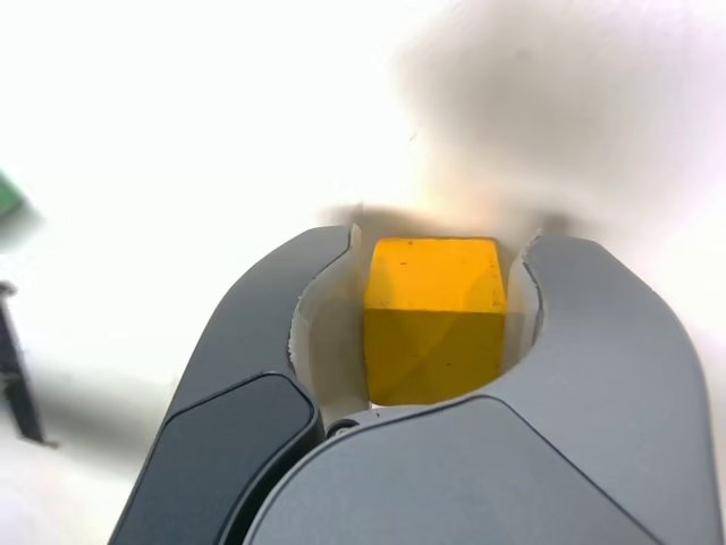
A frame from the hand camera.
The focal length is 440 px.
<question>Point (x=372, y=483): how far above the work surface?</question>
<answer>110 millimetres</answer>
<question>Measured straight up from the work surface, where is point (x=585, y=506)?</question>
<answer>110 millimetres</answer>
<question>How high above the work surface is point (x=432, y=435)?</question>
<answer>103 millimetres</answer>
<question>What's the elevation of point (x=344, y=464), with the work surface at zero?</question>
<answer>108 millimetres</answer>
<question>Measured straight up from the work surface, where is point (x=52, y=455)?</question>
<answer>0 millimetres</answer>
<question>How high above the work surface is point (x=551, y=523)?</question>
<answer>112 millimetres</answer>
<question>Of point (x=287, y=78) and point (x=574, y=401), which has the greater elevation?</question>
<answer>point (x=574, y=401)</answer>
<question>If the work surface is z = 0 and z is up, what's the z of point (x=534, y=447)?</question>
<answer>103 millimetres</answer>
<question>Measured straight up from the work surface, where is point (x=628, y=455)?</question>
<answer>103 millimetres</answer>
